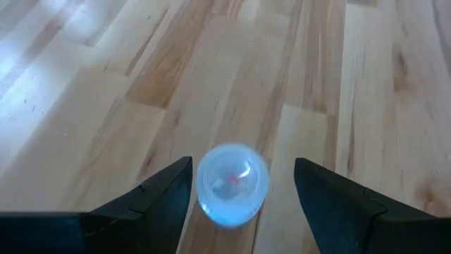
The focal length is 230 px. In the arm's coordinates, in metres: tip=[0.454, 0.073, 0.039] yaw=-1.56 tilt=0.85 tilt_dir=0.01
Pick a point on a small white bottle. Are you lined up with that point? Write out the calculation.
Small white bottle: pixel (232, 170)
Going straight down, the gripper lands at: (248, 168)
Error right in the picture ≈ -0.007 m
Error up in the picture ≈ -0.004 m
Picture right, in the arm's axes = (cos(yaw), sin(yaw)) = (cos(-1.56), sin(-1.56)) = (0.011, -1.000)
Picture up, in the arm's axes = (-sin(yaw), cos(yaw)) = (1.000, 0.011)
Move = error right × picture right + error up × picture up = -0.007 × (0.011, -1.000) + (-0.004) × (1.000, 0.011) = (-0.004, 0.007) m
New position = tip + move = (0.454, 0.073) + (-0.004, 0.007) = (0.450, 0.080) m
Length of the move = √((-0.004)² + 0.007²) = 0.008 m
Lined up (within 0.02 m)? 0.008 < 0.02, so yes
